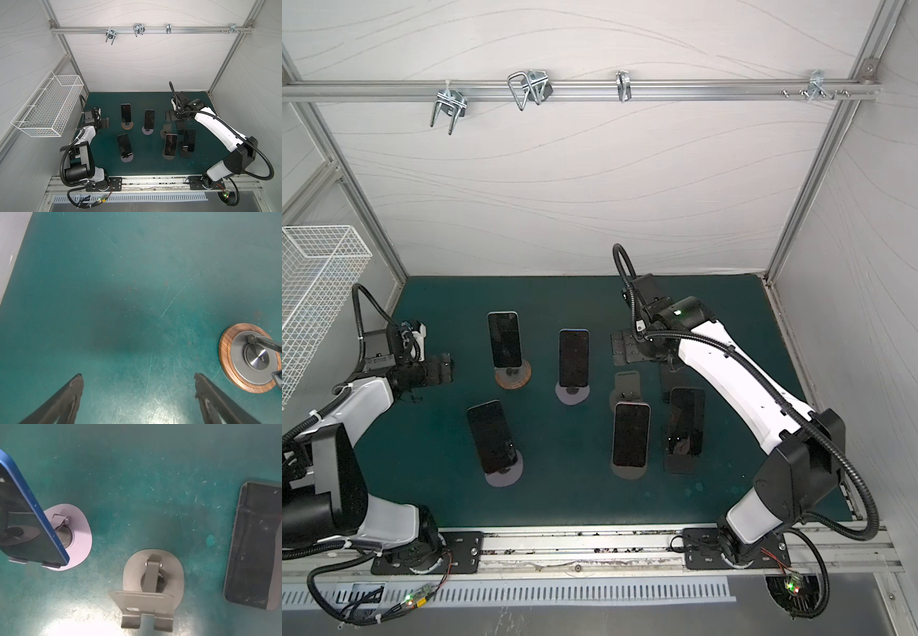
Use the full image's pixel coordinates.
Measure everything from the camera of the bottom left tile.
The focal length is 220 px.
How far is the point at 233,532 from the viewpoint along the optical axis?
0.274 metres

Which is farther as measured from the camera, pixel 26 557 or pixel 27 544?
pixel 26 557

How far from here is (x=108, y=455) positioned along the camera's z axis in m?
0.307

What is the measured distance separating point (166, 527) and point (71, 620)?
0.582 ft

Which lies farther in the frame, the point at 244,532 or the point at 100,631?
the point at 100,631

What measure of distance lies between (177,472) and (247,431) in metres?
0.102

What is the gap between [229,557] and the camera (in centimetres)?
27.3

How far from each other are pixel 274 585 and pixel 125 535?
202 mm

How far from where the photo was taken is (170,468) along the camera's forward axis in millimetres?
292

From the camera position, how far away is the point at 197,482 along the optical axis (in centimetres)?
28.6

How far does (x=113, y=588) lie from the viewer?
0.301 m

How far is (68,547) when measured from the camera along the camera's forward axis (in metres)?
0.311

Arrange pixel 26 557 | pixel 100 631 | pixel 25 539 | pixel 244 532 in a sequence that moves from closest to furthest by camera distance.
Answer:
1. pixel 25 539
2. pixel 26 557
3. pixel 244 532
4. pixel 100 631

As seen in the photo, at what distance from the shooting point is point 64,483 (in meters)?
0.316

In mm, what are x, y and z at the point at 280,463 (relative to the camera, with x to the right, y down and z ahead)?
(179, -80, 269)

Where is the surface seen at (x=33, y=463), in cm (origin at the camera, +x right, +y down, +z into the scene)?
(-14.9, -8.7, 32.5)

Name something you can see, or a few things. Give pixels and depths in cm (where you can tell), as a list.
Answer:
- empty grey metal stand [149,590]
- pale round-based stand [75,540]: 31.0 cm

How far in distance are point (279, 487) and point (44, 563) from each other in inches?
11.61
